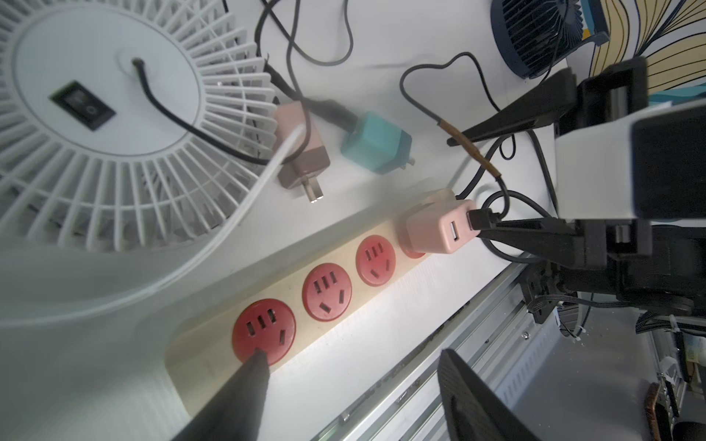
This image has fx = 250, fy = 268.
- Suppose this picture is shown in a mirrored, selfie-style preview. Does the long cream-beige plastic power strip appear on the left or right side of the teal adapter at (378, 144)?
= right
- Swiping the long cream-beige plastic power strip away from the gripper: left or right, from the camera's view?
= left
